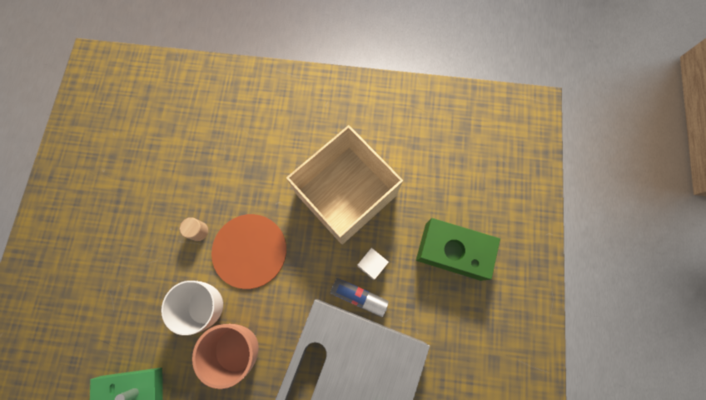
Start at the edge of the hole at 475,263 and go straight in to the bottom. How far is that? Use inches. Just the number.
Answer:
0.2
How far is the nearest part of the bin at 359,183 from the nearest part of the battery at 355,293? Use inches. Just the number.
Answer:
1.7
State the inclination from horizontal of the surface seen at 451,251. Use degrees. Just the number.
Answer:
0
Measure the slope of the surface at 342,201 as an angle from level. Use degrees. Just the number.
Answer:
0
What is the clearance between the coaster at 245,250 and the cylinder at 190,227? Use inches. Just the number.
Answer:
0.5
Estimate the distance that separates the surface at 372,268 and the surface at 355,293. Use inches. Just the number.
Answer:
1.4
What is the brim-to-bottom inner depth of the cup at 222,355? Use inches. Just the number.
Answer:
1.9
